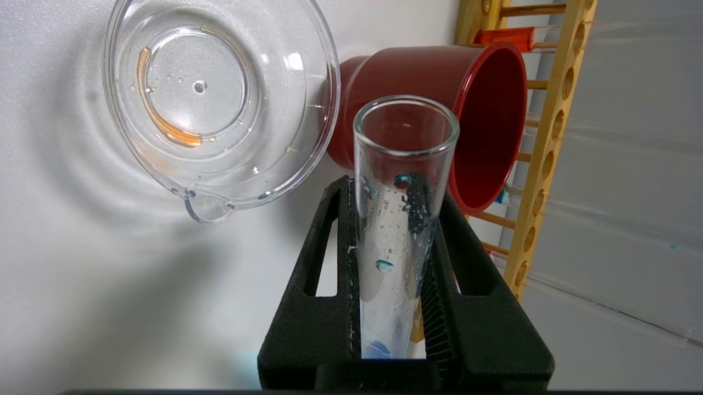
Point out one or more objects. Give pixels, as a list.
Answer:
- clear beaker [219,99]
- red cup [439,94]
- blue-pigment test tube [404,165]

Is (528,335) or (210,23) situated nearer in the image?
(528,335)

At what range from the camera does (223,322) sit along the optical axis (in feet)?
0.62

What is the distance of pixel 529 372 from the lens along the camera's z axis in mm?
70

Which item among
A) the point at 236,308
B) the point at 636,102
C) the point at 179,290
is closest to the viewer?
the point at 179,290

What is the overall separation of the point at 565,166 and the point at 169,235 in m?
0.45

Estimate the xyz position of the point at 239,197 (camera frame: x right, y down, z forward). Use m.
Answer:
(-0.058, -0.002, 0.180)

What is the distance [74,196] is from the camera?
0.13 m

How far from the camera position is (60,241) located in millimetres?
128

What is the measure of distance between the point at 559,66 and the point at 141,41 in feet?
0.80

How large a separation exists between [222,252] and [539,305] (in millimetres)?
446

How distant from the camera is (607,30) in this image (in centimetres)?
40.0

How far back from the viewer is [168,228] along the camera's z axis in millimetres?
157

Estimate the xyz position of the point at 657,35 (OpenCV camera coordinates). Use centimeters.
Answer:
(31.8, -17.5, 37.2)

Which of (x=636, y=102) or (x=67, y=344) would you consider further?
(x=636, y=102)

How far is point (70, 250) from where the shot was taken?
13.1 cm

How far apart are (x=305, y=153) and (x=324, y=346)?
5.60 inches

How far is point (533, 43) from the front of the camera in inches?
10.52
